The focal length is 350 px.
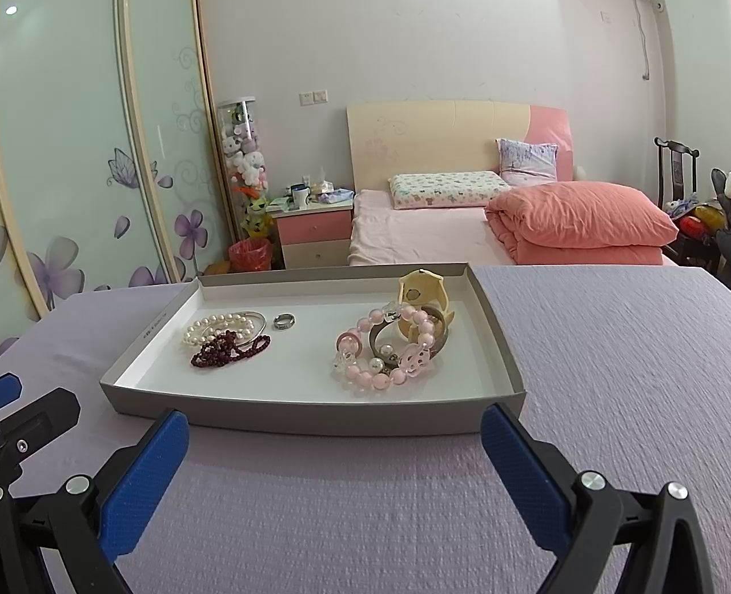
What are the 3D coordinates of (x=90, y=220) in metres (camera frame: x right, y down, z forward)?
(-1.038, -0.306, 1.019)

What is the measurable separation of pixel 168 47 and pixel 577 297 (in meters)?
2.19

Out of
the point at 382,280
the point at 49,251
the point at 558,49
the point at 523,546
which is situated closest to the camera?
the point at 523,546

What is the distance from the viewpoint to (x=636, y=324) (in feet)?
0.99

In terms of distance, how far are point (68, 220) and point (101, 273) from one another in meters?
0.27

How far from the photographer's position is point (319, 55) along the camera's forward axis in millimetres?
1821

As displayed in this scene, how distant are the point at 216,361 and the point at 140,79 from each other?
5.612 ft

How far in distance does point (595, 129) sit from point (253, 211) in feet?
8.14

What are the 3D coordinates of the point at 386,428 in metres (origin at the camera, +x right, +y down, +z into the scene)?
(0.014, 0.084, 0.214)

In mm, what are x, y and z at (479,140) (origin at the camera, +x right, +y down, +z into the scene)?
(731, -979, 1986)

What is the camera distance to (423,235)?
57.07 inches

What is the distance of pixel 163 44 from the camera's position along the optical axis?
1.32 metres

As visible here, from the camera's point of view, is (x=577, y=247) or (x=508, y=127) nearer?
(x=577, y=247)

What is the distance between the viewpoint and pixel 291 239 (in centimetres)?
203.2

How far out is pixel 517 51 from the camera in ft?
5.73

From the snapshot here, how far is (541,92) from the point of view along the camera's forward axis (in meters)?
1.86

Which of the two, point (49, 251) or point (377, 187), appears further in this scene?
point (377, 187)

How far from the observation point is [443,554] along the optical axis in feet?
0.47

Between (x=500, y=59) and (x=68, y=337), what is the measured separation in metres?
2.51

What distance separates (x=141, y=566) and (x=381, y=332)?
0.902ft

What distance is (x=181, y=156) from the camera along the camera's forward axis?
5.385 ft

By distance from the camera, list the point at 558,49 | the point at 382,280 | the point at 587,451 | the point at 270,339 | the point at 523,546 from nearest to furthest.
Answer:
the point at 523,546
the point at 587,451
the point at 270,339
the point at 382,280
the point at 558,49

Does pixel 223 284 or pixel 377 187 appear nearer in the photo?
pixel 223 284
